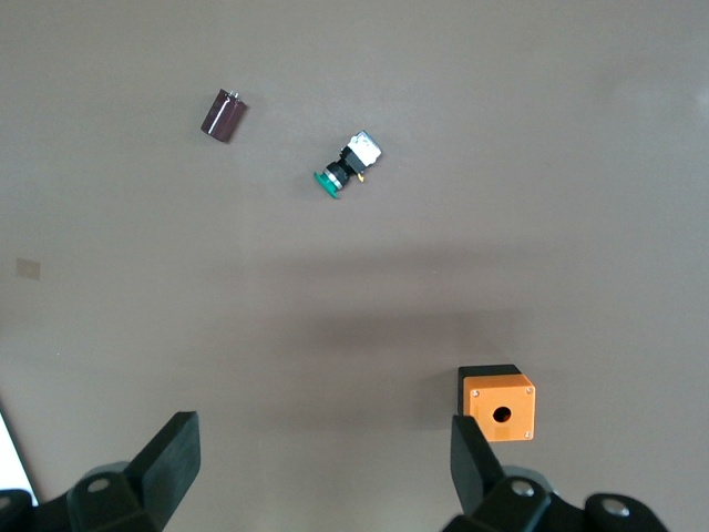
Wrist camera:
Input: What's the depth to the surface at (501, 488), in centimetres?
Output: 10.6cm.
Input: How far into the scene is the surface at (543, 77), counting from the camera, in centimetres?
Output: 49.1cm from the camera.
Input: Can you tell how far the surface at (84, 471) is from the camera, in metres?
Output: 0.594m.
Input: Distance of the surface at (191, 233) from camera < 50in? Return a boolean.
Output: True
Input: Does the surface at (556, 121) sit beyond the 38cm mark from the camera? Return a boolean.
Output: True
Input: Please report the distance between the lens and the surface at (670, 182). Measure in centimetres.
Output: It's roughly 51.5cm from the lens.
